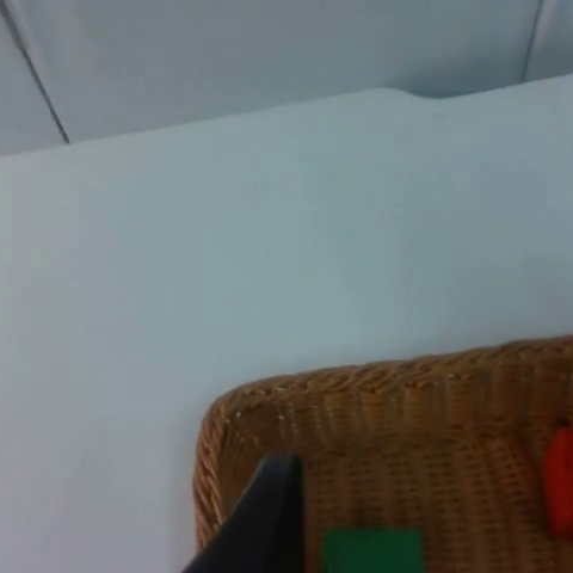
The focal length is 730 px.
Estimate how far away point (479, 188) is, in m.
0.56
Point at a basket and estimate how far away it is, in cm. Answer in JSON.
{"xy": [222, 430], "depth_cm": 40.2}
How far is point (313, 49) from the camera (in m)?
0.58
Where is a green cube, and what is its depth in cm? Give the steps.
Position in the image: (374, 552)
Opposite edges: (322, 550), (421, 550)
Size in pixels = 421 - 322 = 99 px
Actual size ≈ 4.9 cm
Depth = focal length · actual size / size in pixels = 730 · 4.9 / 99 = 36.1 cm
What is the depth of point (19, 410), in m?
0.48
